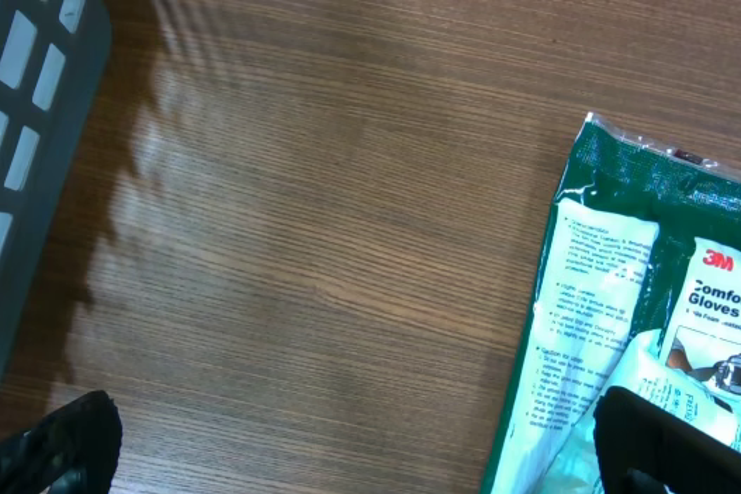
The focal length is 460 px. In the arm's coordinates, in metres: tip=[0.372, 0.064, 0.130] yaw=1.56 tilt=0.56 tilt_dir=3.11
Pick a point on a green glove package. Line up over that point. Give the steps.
Green glove package: at (671, 261)
Where the gripper would land: (351, 347)
Gap right in the picture ~ 0.164 m
Gap up in the picture ~ 0.047 m
Picture right, in the arm's axes = (cos(yaw), sin(yaw)) = (cos(1.56), sin(1.56)) = (0.011, 1.000)
Picture up, in the arm's axes = (-sin(yaw), cos(yaw)) = (-1.000, 0.011)
Move = gap right * picture right + gap up * picture up = 0.164 * (0.011, 1.000) + 0.047 * (-1.000, 0.011) = (-0.045, 0.165) m
Target = tip + move = (0.372, 0.064) + (-0.045, 0.165) = (0.327, 0.229) m
Length of the move = sqrt((-0.045)**2 + 0.165**2) = 0.171 m
Lined up to begin with (within 0.02 m)? 0.171 >= 0.02, so no
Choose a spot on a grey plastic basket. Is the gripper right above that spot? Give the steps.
Grey plastic basket: at (6, 55)
Where the gripper would land: (351, 347)
Gap right in the picture ~ -0.128 m
Gap up in the picture ~ 0.111 m
Picture right, in the arm's axes = (cos(yaw), sin(yaw)) = (cos(1.56), sin(1.56)) = (0.011, 1.000)
Picture up, in the arm's axes = (-sin(yaw), cos(yaw)) = (-1.000, 0.011)
Move = gap right * picture right + gap up * picture up = -0.128 * (0.011, 1.000) + 0.111 * (-1.000, 0.011) = (-0.112, -0.127) m
Target = tip + move = (0.372, 0.064) + (-0.112, -0.127) = (0.260, -0.063) m
Length of the move = sqrt((-0.112)**2 + (-0.127)**2) = 0.169 m
Lined up (within 0.02 m)? 0.169 >= 0.02, so no
